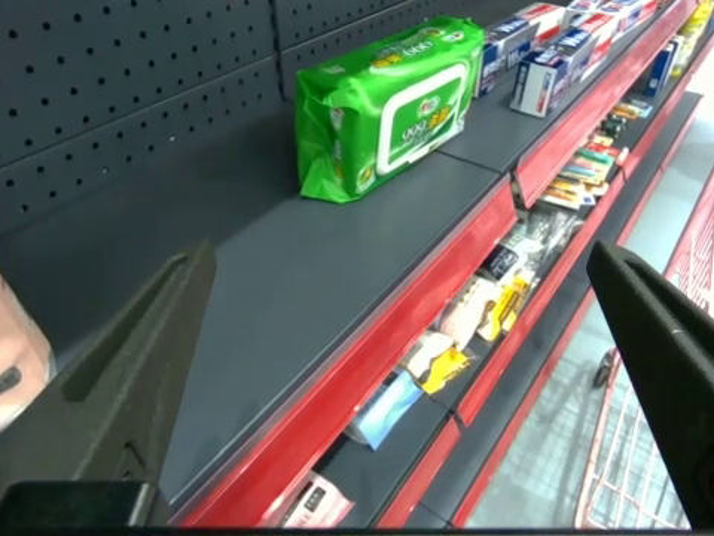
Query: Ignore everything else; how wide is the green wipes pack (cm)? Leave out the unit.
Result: 10.8
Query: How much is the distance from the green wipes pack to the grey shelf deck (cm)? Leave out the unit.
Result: 16.3
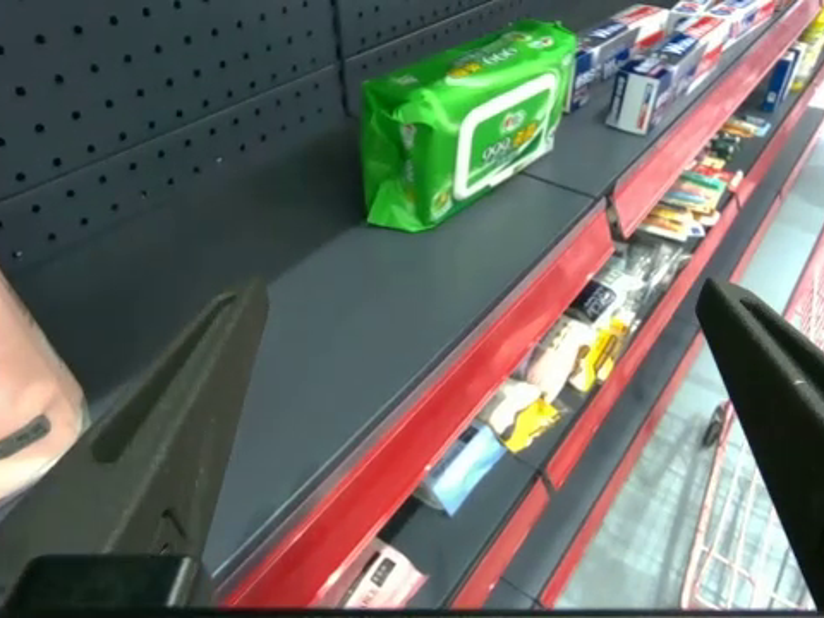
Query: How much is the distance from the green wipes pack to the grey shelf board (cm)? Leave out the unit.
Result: 15.2
